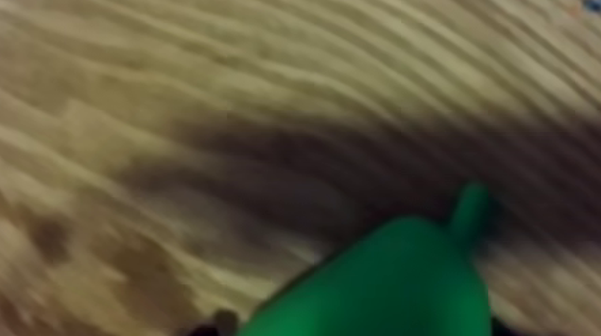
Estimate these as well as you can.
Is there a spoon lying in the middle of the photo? No, no spoon is visible.
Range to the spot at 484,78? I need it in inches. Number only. 5.1
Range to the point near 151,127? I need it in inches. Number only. 6.1
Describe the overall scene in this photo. A blurry close-up shows a tan and brown surface with a wood-grain look. A smooth green object with a short stem-like stub reaches in from the bottom edge, and a dark shadow stretches across the surface behind it.
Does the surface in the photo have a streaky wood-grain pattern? Yes, it has streaky lines like wood grain running across it.
